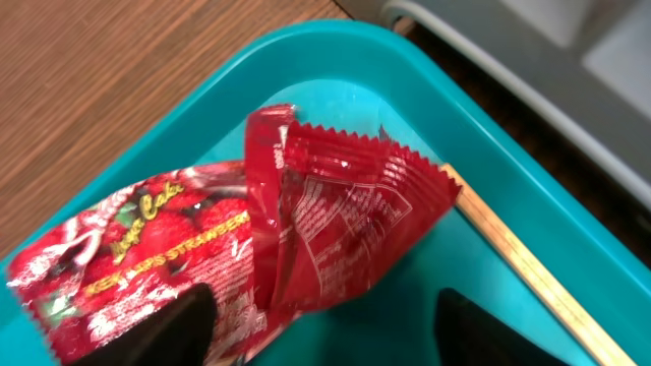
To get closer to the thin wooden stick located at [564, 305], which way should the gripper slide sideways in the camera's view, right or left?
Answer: right
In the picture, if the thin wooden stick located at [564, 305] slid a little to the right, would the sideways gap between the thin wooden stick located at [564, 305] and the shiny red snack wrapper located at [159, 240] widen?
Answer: yes
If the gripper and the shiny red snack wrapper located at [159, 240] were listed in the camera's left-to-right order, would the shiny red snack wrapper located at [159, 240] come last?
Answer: no
